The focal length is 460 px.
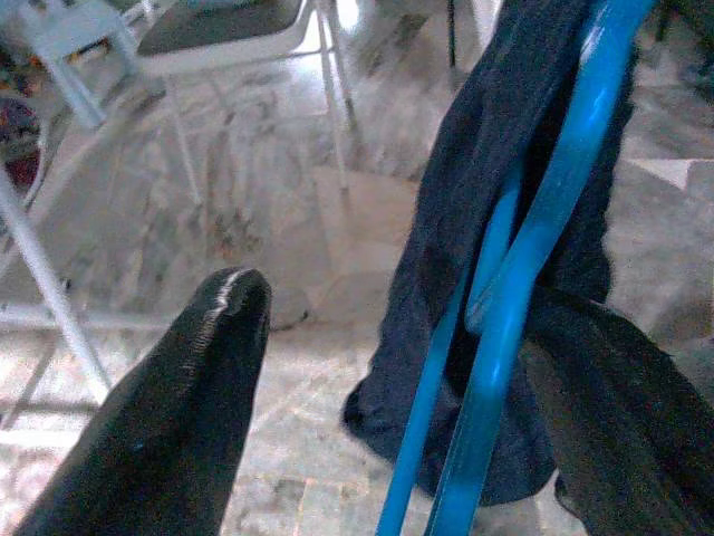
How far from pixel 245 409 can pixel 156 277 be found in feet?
3.681

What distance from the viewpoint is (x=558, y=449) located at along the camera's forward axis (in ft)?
0.260

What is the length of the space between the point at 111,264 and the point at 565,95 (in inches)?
49.29

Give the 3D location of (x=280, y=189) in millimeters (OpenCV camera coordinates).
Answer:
(-217, -213, 1234)

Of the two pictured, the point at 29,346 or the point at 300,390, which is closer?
the point at 300,390

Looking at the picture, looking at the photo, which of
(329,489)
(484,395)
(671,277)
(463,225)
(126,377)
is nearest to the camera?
(126,377)

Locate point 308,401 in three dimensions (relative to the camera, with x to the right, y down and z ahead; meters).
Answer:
(-0.100, 0.259, 0.870)

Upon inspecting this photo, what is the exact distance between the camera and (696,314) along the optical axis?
0.858 meters

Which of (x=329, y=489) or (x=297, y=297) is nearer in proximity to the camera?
(x=329, y=489)

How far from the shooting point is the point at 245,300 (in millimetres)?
85

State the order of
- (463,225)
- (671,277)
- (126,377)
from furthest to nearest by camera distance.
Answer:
(671,277)
(463,225)
(126,377)

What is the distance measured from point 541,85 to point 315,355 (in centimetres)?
86.4

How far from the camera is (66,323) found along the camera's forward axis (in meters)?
0.657

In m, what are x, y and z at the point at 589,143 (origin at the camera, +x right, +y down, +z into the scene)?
(0.044, -0.024, 0.086)

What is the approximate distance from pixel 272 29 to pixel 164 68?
24.9 cm

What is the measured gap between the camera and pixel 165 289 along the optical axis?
3.517ft

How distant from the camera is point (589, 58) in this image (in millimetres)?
88

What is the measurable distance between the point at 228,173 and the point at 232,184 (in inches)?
2.10

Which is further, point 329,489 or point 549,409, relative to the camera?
point 329,489

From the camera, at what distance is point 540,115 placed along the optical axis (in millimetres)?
99

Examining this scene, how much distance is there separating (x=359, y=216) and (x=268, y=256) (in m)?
0.247

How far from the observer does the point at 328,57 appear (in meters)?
1.068

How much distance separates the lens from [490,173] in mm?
110
